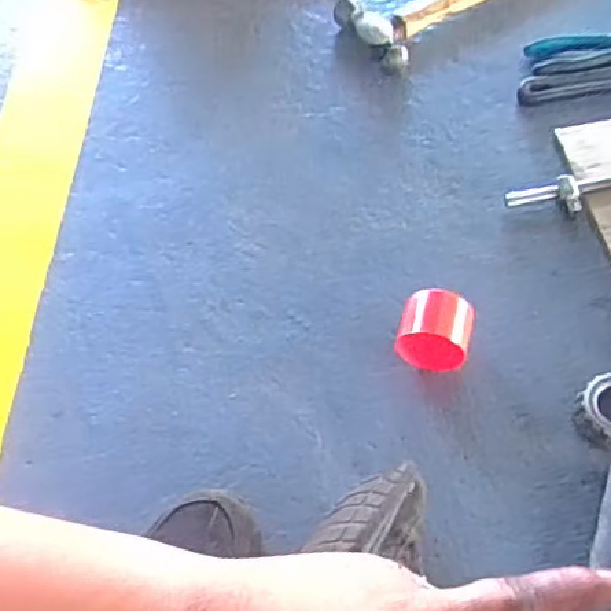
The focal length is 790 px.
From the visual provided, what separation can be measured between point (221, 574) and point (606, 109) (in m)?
0.807

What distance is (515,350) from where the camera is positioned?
76.2 cm

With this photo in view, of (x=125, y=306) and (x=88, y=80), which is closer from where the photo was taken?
(x=125, y=306)

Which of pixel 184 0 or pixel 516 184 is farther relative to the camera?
pixel 184 0

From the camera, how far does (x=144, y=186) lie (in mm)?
893

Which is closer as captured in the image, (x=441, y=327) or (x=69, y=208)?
(x=441, y=327)

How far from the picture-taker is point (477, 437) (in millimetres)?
711

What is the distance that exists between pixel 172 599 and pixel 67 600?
0.032 metres

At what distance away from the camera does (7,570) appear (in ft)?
0.732

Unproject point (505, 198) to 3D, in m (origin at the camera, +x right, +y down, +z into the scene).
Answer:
(0.213, -0.110, 0.848)

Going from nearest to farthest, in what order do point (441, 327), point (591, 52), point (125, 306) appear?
point (441, 327) < point (125, 306) < point (591, 52)

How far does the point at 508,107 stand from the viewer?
922 millimetres

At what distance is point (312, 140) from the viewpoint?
3.004ft

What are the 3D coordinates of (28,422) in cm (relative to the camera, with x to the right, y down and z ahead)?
(-26.1, 11.2, 74.9)

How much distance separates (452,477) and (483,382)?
104 mm

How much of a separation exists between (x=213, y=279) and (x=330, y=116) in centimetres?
24.7

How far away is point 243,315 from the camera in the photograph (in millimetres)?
799

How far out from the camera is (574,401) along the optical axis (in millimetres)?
718

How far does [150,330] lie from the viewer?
0.799 m

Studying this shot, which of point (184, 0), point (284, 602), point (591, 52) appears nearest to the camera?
point (284, 602)

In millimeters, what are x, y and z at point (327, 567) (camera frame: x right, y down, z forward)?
(8, 95, 274)

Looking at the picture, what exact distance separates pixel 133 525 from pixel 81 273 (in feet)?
0.930

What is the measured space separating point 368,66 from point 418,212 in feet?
0.697
